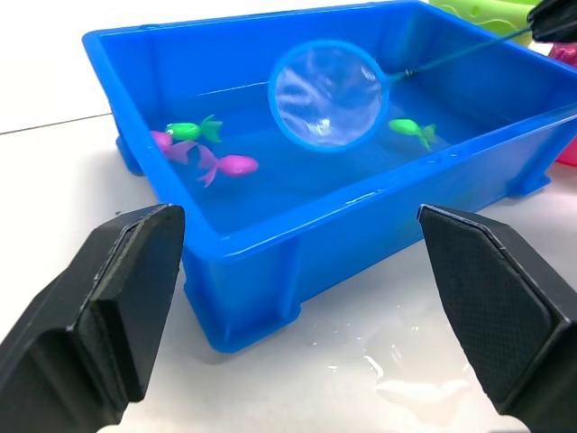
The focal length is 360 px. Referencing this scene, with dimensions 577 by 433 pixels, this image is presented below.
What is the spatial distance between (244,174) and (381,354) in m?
0.134

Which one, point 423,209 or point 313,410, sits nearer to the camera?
point 423,209

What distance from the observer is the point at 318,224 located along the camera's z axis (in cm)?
13.0

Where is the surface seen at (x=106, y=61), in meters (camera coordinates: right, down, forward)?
(-0.101, -0.086, 0.199)

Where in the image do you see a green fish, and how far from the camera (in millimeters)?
[194, 130], 243 millimeters

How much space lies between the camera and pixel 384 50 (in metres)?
0.334

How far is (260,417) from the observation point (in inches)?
6.20

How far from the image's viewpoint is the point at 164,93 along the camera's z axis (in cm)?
25.6

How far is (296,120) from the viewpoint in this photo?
224 mm

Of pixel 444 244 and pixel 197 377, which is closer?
pixel 444 244

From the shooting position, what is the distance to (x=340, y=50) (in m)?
0.223

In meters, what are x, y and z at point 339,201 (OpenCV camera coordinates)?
(0.020, -0.004, 0.135)

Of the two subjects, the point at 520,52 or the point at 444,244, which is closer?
the point at 444,244

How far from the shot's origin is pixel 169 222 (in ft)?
0.278

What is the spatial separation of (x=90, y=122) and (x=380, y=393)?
27.5cm

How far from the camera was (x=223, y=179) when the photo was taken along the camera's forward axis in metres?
0.230
